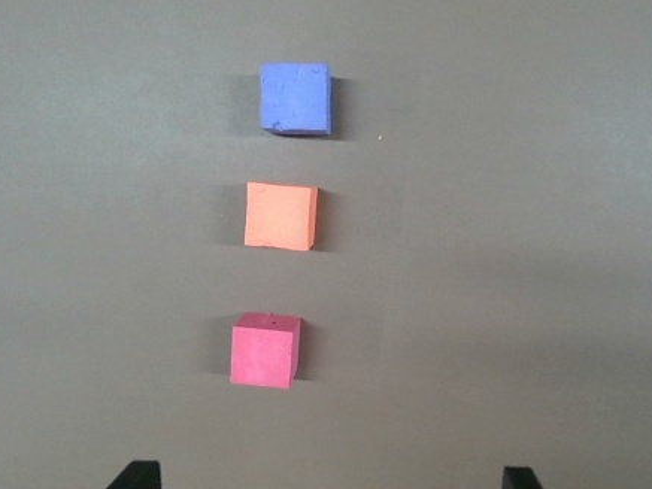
How much distance separates the camera from the purple cube located at (x=294, y=99), in cm? Number only.

54.0

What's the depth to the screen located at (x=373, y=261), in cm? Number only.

no screen in view

distance camera the spot at pixel (x=376, y=90)
(in cm) Number only.

59.0

